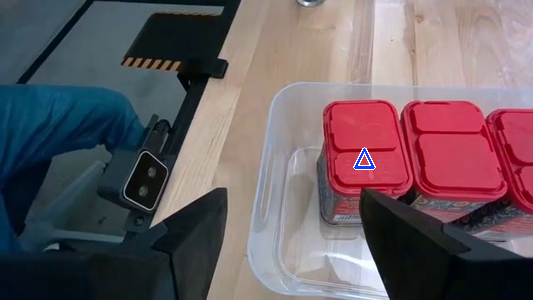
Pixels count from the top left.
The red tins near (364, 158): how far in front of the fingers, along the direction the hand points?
approximately 0.050 metres
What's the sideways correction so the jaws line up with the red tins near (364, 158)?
right 0.045 metres
